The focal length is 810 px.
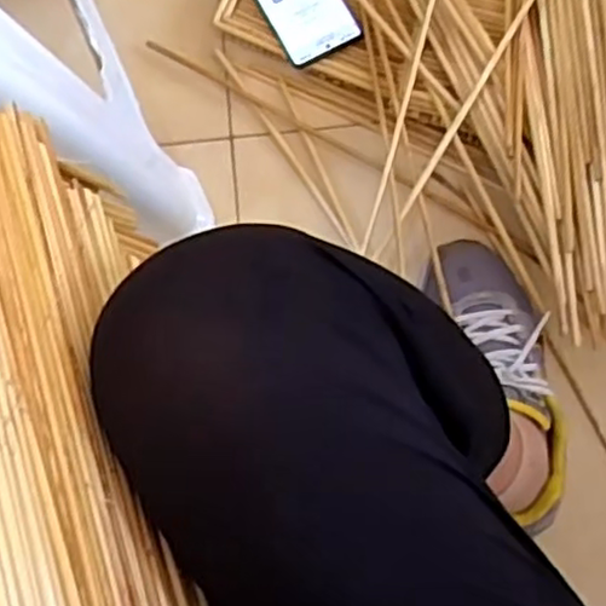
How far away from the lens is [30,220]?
1.100 feet

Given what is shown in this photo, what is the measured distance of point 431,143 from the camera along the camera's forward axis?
2.290 feet

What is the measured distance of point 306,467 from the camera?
1.083ft

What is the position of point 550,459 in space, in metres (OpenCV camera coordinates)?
(0.194, 0.121, 0.644)

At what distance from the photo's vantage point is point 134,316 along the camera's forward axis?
1.108ft

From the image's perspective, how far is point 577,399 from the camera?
706 millimetres

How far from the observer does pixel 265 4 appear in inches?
28.27

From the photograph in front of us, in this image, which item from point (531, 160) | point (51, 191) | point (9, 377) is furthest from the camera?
point (531, 160)

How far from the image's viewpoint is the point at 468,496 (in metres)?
0.340

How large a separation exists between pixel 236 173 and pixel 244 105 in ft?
0.208

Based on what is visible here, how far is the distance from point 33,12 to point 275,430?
0.631 metres

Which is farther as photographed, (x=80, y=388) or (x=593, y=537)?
(x=593, y=537)

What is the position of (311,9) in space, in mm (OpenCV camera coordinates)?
(7, -265, 713)

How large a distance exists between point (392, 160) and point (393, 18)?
13.1 centimetres

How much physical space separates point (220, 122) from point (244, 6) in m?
0.109

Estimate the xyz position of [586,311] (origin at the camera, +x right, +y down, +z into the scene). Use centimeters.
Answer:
(22.4, 0.6, 64.0)

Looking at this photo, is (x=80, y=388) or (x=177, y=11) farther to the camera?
(x=177, y=11)

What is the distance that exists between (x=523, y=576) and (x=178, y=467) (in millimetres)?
152

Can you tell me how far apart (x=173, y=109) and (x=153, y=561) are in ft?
1.678

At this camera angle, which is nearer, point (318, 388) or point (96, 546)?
point (96, 546)

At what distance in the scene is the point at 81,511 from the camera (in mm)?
296

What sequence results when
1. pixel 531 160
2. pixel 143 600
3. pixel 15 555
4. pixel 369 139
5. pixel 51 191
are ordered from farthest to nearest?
1. pixel 369 139
2. pixel 531 160
3. pixel 51 191
4. pixel 143 600
5. pixel 15 555

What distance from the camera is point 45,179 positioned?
0.361 m
